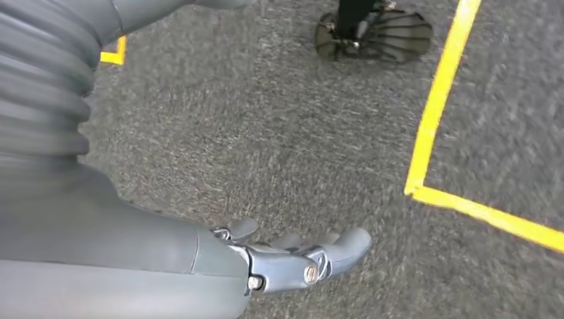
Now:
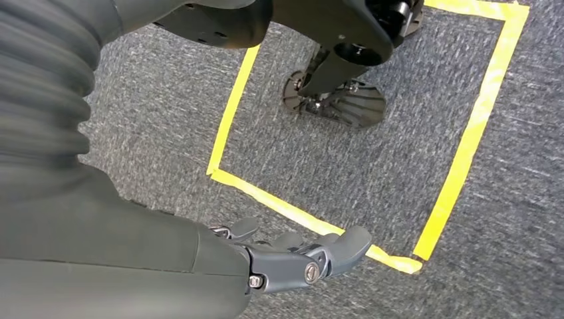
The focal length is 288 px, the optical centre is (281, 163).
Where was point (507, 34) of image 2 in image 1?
out of view
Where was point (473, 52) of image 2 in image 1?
out of view
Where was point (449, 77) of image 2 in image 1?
out of view
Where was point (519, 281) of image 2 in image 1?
out of view
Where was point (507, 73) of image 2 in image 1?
out of view
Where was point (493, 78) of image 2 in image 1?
out of view
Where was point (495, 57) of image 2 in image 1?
out of view
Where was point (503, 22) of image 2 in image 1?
out of view
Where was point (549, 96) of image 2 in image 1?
out of view
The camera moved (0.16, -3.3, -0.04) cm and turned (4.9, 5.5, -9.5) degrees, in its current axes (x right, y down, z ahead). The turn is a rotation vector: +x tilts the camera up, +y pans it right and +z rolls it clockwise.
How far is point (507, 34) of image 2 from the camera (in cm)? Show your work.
Match in image 1: out of view, so can't triangulate
Estimated depth ≈ 21.9 cm
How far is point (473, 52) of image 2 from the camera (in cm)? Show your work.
Match in image 1: out of view, so can't triangulate
Estimated depth ≈ 22.9 cm
